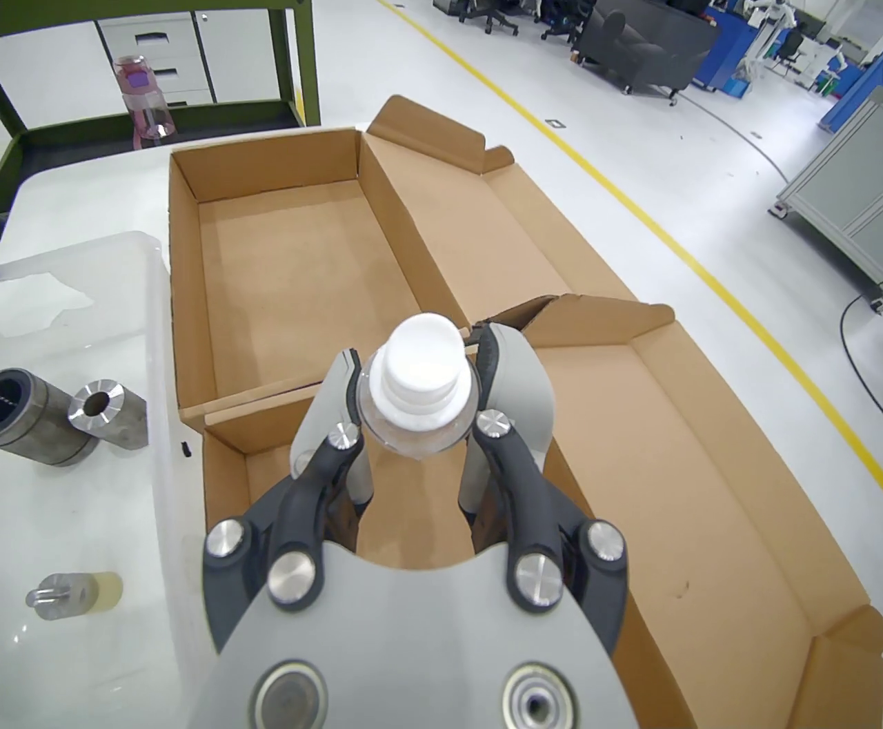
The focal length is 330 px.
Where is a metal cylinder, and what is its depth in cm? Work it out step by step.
Location: (105, 411)
Opposite edges: (102, 439), (123, 386)
Apparent size = √((123 − 102)² + (439 − 386)²) = 57 px
True size ≈ 4.0 cm
Depth = focal length × true size ÷ apparent size = 330 × 4.0 ÷ 57 = 23.2 cm
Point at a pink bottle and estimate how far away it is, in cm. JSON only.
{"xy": [145, 102], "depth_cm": 59.6}
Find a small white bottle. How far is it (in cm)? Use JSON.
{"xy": [418, 386], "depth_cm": 8.4}
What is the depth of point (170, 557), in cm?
14.5
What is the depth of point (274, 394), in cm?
22.1
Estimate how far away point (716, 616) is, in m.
0.201
